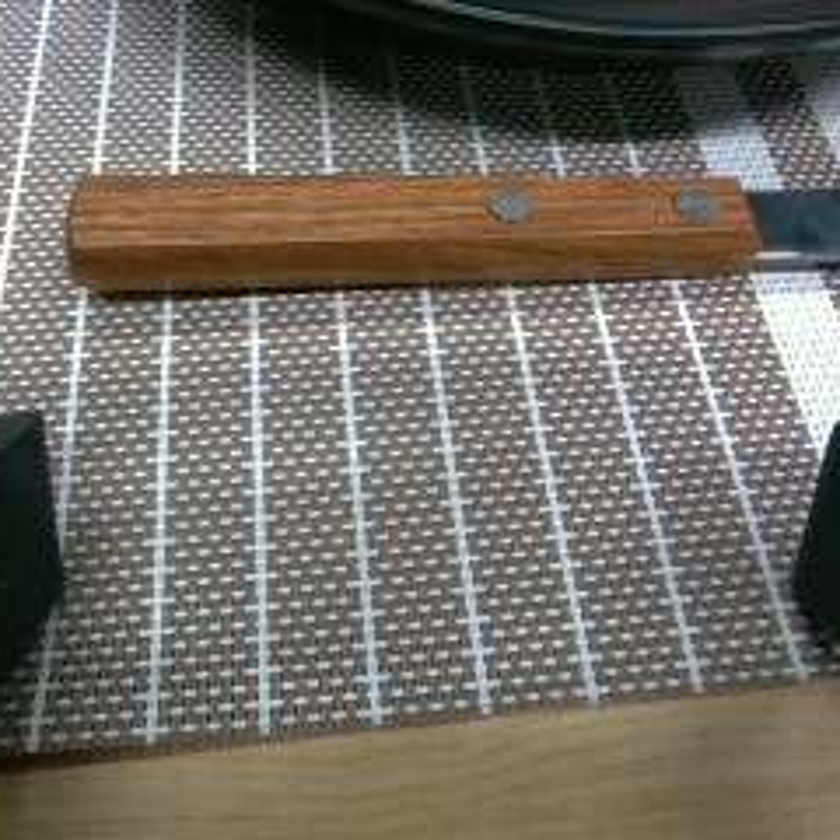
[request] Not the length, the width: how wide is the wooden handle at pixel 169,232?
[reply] 1.5 centimetres
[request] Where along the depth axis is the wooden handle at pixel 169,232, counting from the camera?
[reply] 10.4 centimetres
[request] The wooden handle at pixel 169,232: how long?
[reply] 9.8 centimetres
